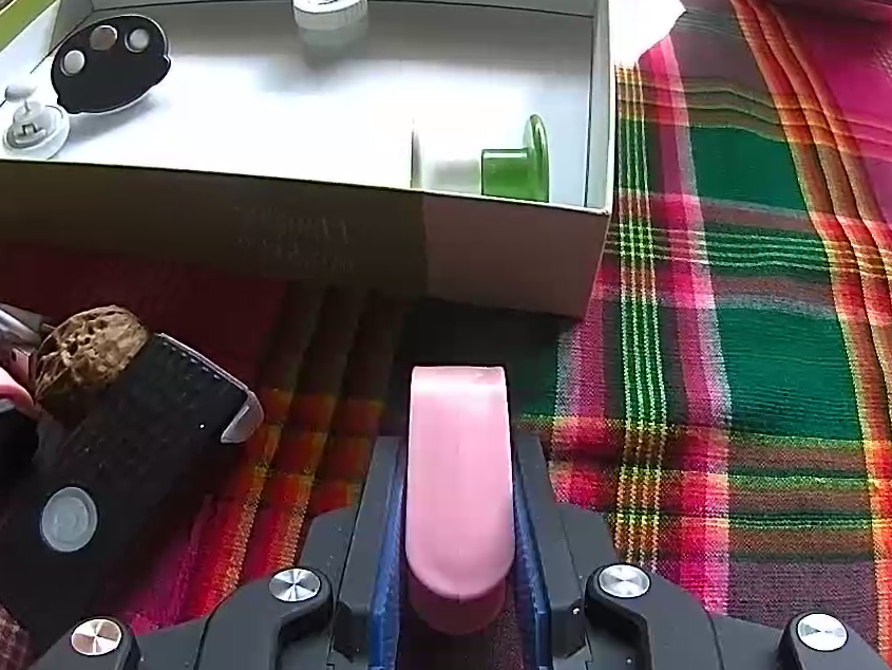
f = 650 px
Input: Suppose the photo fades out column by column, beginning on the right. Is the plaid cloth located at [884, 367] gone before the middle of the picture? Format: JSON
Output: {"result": "yes"}
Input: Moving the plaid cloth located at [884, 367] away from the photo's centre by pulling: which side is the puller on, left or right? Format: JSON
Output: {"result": "right"}
